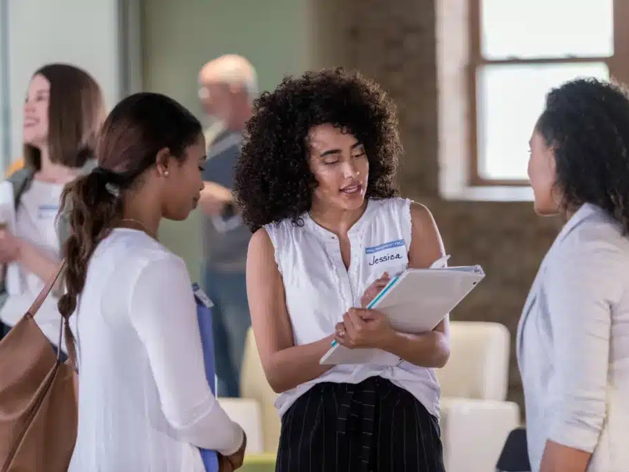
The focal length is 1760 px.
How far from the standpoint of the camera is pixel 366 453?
138 inches

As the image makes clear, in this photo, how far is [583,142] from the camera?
3.36 metres

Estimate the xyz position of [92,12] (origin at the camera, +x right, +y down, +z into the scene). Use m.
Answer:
(-1.32, -1.33, 10.43)

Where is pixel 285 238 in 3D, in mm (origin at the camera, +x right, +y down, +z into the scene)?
(-64, 5, 3856)

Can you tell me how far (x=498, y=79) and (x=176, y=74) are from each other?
7.12 feet

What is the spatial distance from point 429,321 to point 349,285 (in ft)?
0.63

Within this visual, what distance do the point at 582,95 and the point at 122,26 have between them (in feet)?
24.5

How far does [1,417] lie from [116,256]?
1.41 ft

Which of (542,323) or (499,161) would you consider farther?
(499,161)

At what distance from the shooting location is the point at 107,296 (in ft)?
10.4

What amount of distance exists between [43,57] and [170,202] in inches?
272

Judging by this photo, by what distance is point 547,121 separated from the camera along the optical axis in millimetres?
3485

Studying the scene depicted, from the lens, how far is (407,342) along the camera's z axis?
3546 mm

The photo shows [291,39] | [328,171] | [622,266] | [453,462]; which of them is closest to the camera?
[622,266]

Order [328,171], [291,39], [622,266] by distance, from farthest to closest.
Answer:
[291,39] → [328,171] → [622,266]

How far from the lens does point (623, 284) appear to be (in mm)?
3117

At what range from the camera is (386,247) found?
3758mm

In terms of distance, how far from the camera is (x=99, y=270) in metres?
3.24

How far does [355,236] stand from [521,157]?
7.88 meters

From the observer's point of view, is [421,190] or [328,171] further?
[421,190]

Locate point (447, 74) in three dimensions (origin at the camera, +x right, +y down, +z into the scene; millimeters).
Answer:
(845, -1020, 11140)

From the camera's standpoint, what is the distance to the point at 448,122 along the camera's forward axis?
1124cm

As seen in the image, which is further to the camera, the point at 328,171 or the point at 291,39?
the point at 291,39
